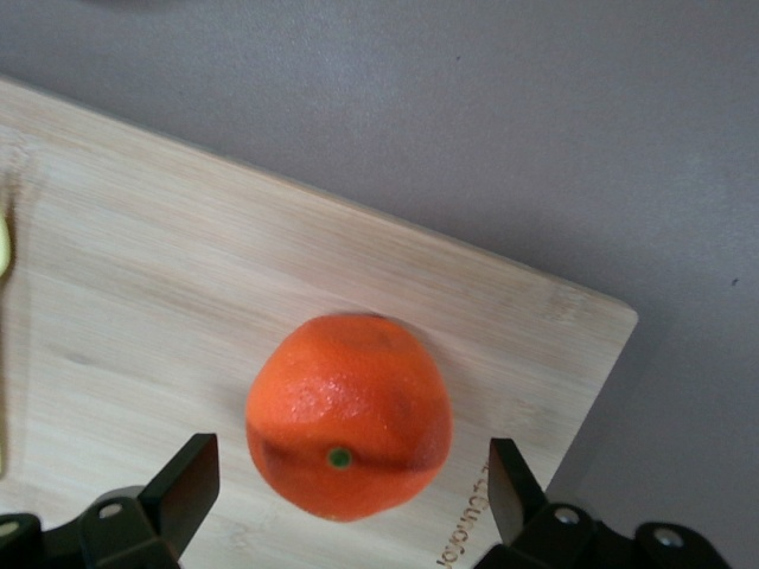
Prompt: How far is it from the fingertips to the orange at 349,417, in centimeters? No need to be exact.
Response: 3

